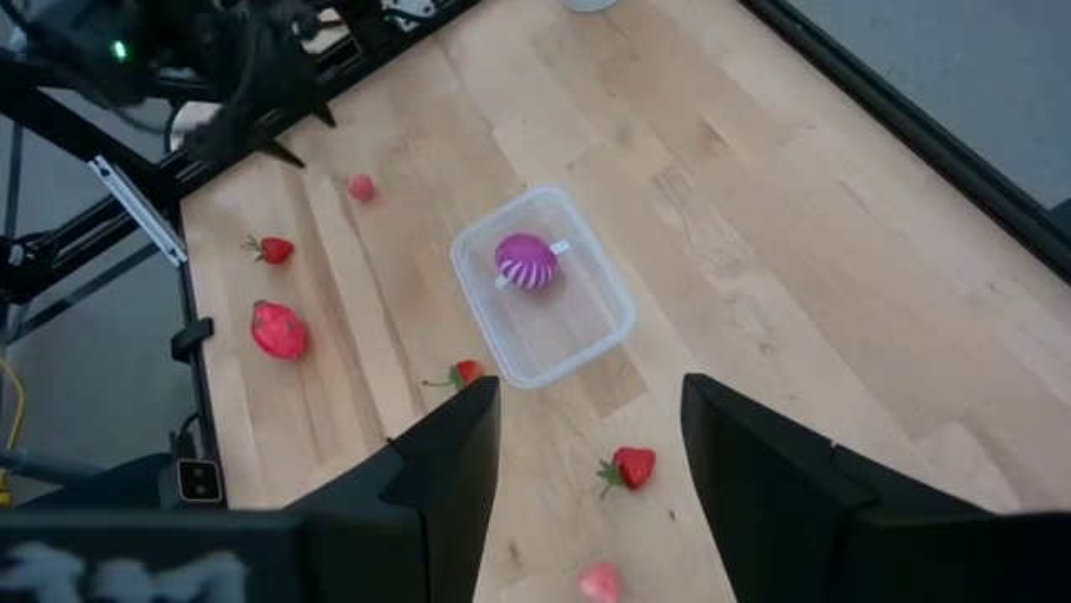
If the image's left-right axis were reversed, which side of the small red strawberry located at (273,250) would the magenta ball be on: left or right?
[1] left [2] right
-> [1]
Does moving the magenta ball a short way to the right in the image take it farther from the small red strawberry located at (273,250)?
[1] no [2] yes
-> [2]
